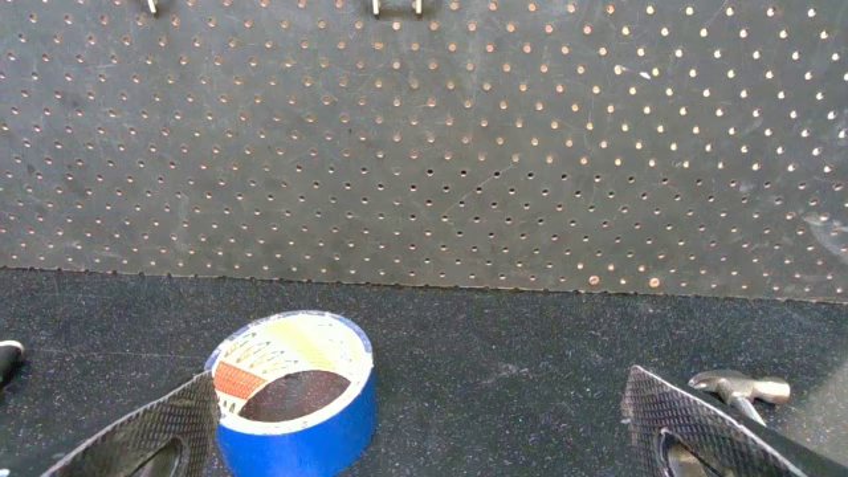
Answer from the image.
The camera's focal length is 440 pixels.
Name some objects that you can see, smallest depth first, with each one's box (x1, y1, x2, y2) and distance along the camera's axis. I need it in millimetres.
1. blue tape roll: [205, 311, 376, 477]; 220 mm
2. silver hammer: [689, 370, 791, 427]; 278 mm

